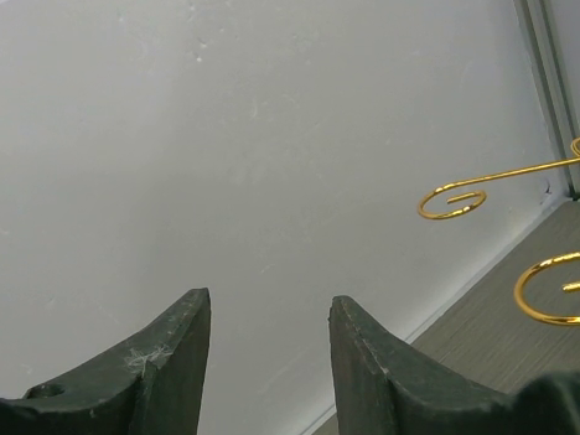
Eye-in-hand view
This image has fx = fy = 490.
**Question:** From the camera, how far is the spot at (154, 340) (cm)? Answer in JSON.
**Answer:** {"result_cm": 9.8}

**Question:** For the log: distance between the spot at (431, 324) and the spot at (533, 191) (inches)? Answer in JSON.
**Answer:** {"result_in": 11.1}

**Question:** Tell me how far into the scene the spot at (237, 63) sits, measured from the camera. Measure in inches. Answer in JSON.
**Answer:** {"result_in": 20.8}

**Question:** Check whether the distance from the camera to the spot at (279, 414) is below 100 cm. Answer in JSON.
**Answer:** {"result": true}

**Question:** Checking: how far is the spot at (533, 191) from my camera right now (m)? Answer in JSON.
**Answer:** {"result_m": 0.778}

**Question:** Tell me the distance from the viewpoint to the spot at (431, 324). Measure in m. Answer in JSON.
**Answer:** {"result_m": 0.680}

